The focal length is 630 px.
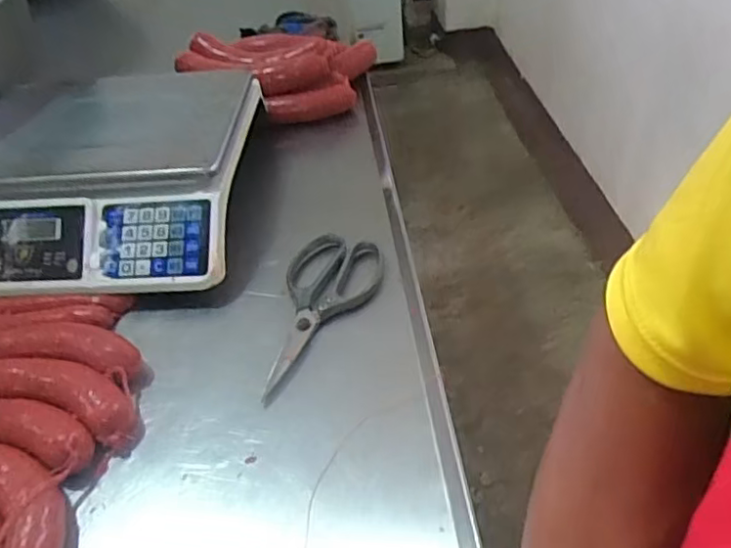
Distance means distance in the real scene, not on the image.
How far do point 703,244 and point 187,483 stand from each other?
0.410 metres

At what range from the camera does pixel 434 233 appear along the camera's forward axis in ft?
6.310

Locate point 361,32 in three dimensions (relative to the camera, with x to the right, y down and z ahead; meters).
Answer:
(-0.016, -0.866, 2.269)

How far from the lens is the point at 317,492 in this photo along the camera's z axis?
1.595ft

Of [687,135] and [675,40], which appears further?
[687,135]

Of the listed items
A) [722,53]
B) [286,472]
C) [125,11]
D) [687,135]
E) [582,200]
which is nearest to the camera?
[286,472]

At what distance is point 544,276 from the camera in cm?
177.4

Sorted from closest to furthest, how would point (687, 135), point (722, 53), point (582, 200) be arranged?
point (722, 53), point (687, 135), point (582, 200)

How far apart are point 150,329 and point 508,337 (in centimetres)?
116.9

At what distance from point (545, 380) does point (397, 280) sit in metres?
0.979

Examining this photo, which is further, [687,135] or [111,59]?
[111,59]

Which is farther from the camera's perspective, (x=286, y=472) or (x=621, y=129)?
(x=621, y=129)

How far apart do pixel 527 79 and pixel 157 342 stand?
189.9 cm

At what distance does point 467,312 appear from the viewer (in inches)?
67.06

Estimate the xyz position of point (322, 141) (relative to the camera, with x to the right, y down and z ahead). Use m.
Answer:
(-0.056, -0.171, 0.817)

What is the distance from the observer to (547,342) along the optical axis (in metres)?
1.578

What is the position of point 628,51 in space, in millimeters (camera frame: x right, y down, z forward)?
(552, -466, 1323)

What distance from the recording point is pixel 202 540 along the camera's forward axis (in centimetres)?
46.5

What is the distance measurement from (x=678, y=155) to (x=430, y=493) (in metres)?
1.296

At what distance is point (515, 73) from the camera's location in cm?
222.0

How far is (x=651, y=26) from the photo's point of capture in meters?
1.256

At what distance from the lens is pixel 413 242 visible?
6.211ft

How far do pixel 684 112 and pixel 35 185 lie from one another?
1.311 metres
